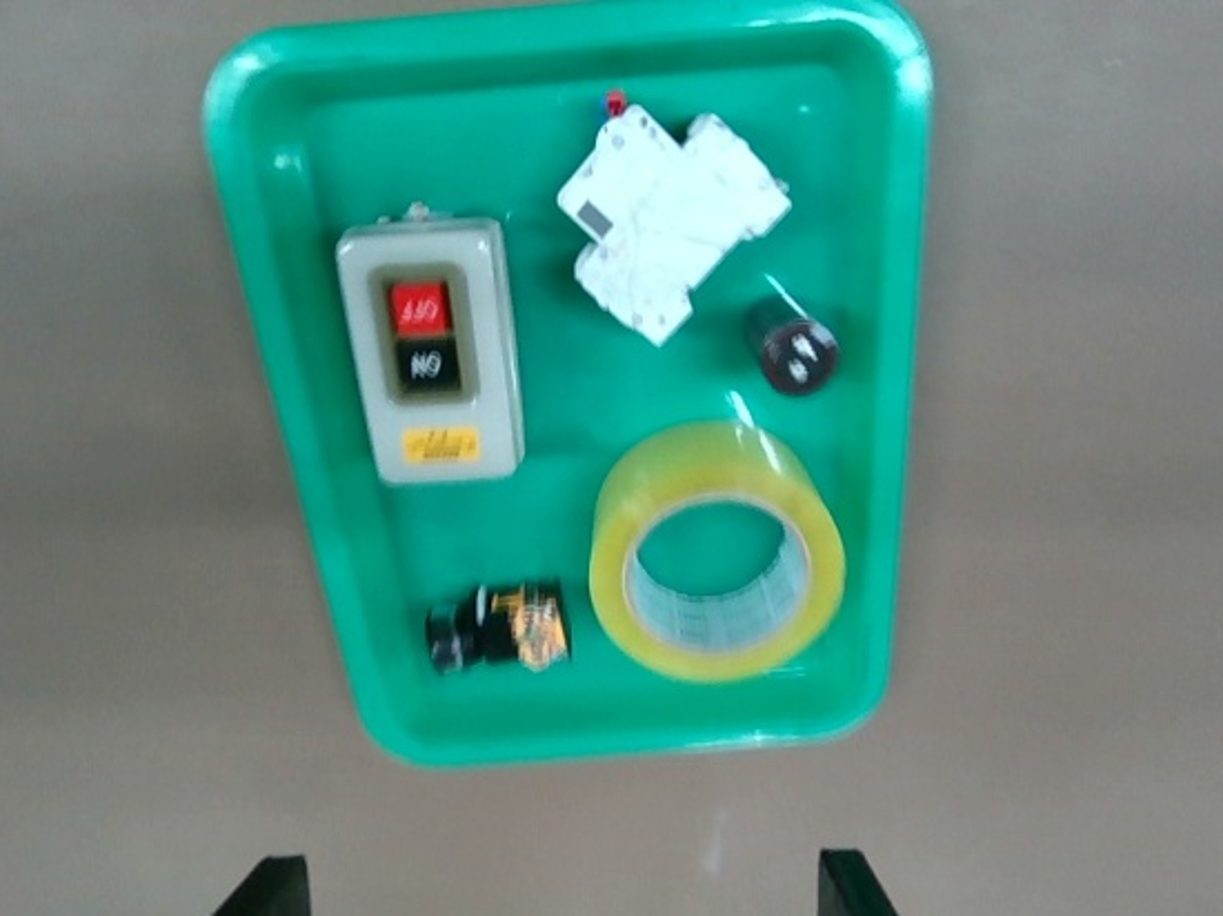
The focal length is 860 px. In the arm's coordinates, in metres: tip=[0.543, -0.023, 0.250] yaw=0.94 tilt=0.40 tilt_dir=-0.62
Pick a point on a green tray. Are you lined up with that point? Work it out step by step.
Green tray: at (572, 523)
Spot straight below the gripper: (595, 416)
Error right in the picture ~ -0.013 m
Error up in the picture ~ -0.054 m
Picture right, in the arm's axes = (cos(yaw), sin(yaw)) = (cos(0.94), sin(0.94)) = (0.590, 0.808)
Picture up, in the arm's axes = (-sin(yaw), cos(yaw)) = (-0.808, 0.590)
Move = error right * picture right + error up * picture up = -0.013 * (0.590, 0.808) + (-0.054) * (-0.808, 0.590) = (0.036, -0.042) m
New position = tip + move = (0.543, -0.023) + (0.036, -0.042) = (0.579, -0.065) m
Distance to move = sqrt(0.036**2 + (-0.042)**2) = 0.055 m
Lined up (within 0.02 m)? 0.055 >= 0.02, so no
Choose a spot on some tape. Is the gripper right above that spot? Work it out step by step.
Tape: at (721, 550)
Spot straight below the gripper: (595, 416)
Error right in the picture ~ 0.059 m
Error up in the picture ~ -0.069 m
Picture right, in the arm's axes = (cos(yaw), sin(yaw)) = (cos(0.94), sin(0.94)) = (0.590, 0.808)
Picture up, in the arm's axes = (-sin(yaw), cos(yaw)) = (-0.808, 0.590)
Move = error right * picture right + error up * picture up = 0.059 * (0.590, 0.808) + (-0.069) * (-0.808, 0.590) = (0.091, 0.007) m
New position = tip + move = (0.543, -0.023) + (0.091, 0.007) = (0.634, -0.016) m
Distance to move = sqrt(0.091**2 + 0.007**2) = 0.091 m
Lined up (within 0.02 m)? 0.091 >= 0.02, so no
